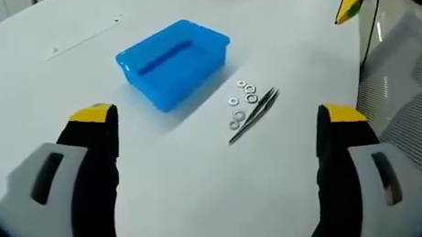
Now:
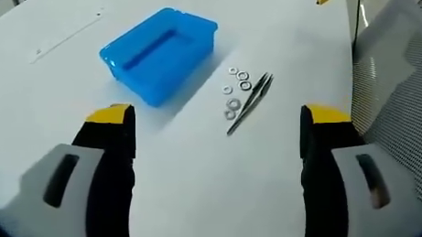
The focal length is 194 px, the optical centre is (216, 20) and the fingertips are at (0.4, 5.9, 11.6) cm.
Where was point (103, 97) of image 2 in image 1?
[113, 99]
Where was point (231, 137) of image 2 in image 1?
[233, 146]
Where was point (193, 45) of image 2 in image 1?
[206, 56]
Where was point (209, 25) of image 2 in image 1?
[222, 38]
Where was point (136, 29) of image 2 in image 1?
[153, 38]
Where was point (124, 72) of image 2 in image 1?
[138, 77]
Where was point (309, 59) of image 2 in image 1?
[318, 77]
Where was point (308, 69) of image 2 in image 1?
[315, 86]
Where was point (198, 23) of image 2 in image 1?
[212, 36]
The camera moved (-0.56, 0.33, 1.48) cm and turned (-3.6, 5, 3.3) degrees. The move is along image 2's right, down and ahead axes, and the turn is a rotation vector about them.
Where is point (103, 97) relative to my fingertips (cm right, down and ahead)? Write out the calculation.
In image 1: (113, 99)
Lens distortion: too large to triangulate
Depth ≈ 24.7 cm
Right of the camera ≈ -17.5 cm
Down from the camera ≈ 12.0 cm
Offset = (right, down, depth) - fingertips = (-17.5, 12.0, 24.7) - (0.4, 5.9, 11.6) = (-17.9, 6.1, 13.1) cm
Between the fingers? no
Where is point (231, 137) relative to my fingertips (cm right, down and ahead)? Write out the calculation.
In image 1: (233, 146)
Lens distortion: too large to triangulate
Depth ≈ 20.6 cm
Right of the camera ≈ 1.9 cm
Down from the camera ≈ 14.3 cm
Offset = (right, down, depth) - fingertips = (1.9, 14.3, 20.6) - (0.4, 5.9, 11.6) = (1.5, 8.4, 9.0) cm
Between the fingers? no
